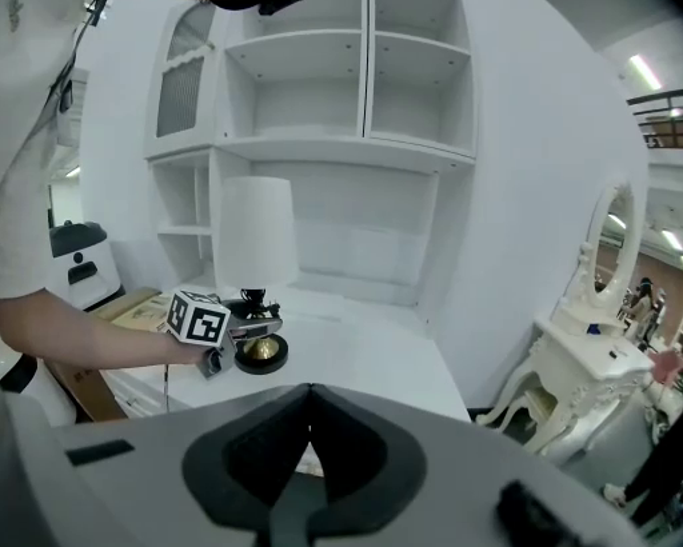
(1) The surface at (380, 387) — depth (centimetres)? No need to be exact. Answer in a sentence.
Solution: I'd say 41cm.
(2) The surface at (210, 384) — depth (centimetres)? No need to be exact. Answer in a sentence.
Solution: I'd say 32cm.
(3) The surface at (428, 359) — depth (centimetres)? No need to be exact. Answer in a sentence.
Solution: I'd say 52cm.
